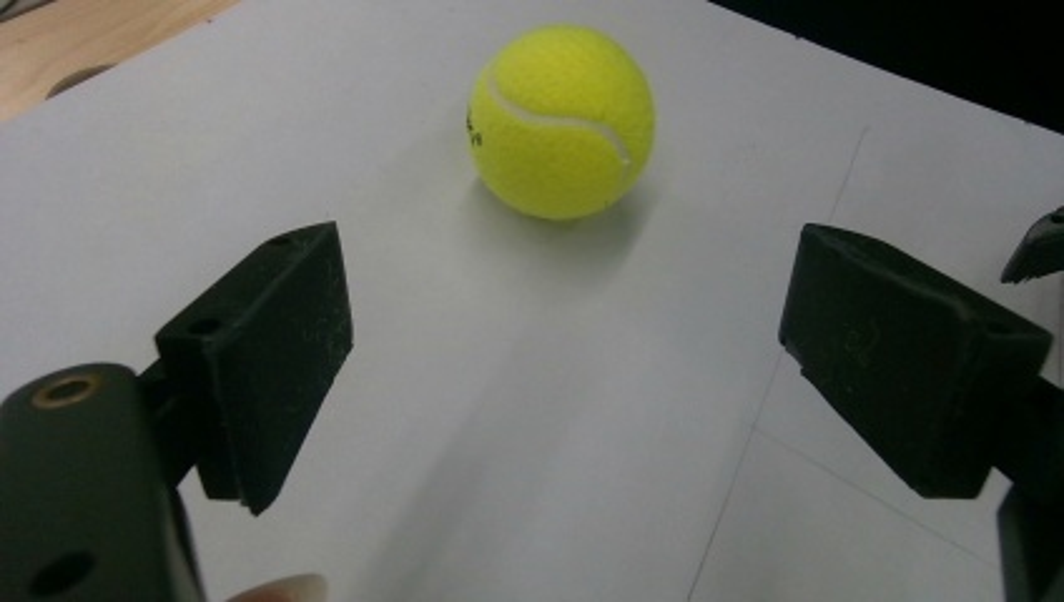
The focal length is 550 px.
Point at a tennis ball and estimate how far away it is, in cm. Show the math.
Position in the image: (560, 121)
Edges: (468, 122), (653, 122)
Size in pixels = 653 - 468 = 185 px
Physical size ≈ 6.1 cm
Depth = focal length * physical size / size in pixels = 550 * 6.1 / 185 = 18.1 cm
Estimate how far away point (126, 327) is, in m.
0.168
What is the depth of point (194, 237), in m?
0.190
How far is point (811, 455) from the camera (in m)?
0.172
